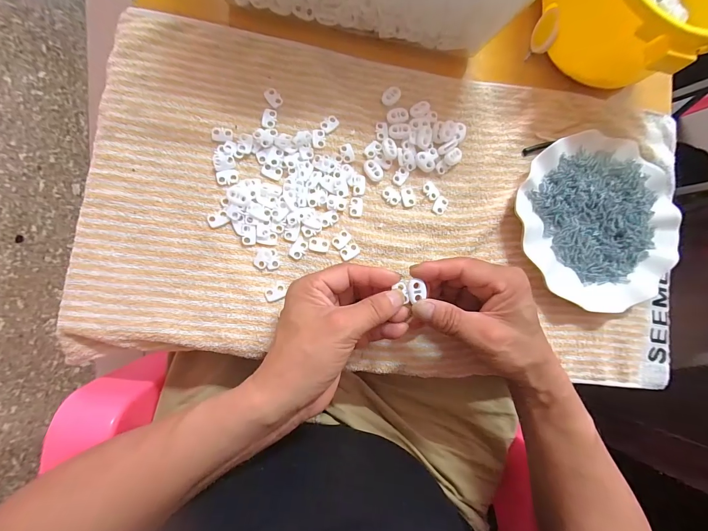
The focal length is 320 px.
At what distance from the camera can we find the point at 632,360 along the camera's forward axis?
34.4cm

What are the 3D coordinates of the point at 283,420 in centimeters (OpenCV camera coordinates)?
(-4.8, 10.6, 21.8)

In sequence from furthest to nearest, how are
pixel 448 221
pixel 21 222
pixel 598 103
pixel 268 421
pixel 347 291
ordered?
pixel 21 222 → pixel 598 103 → pixel 448 221 → pixel 347 291 → pixel 268 421

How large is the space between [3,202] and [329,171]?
85.5 centimetres

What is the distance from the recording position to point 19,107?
2.416 ft

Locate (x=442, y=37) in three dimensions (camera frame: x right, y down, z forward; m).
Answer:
(0.087, -0.223, 0.312)

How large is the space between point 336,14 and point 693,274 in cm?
140.0

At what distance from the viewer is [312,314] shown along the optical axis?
0.231 meters

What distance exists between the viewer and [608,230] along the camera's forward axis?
34.1 cm

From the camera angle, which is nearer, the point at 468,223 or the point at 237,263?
the point at 237,263

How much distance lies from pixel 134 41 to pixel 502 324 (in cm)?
39.9

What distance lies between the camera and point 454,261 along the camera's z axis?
256 millimetres

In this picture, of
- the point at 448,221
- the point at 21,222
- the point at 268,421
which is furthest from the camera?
the point at 21,222

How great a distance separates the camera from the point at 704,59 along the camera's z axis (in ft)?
2.353

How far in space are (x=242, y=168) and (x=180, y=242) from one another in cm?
8.7

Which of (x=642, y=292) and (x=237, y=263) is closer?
(x=237, y=263)

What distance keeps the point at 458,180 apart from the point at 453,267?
0.124m

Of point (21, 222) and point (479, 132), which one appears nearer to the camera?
point (479, 132)

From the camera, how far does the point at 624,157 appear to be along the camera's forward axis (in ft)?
1.129

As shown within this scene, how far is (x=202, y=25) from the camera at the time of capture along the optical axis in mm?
297

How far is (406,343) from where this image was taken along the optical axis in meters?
0.305

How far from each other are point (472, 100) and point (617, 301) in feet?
0.845

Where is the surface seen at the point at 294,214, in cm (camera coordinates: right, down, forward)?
(-5.5, -4.8, 29.5)
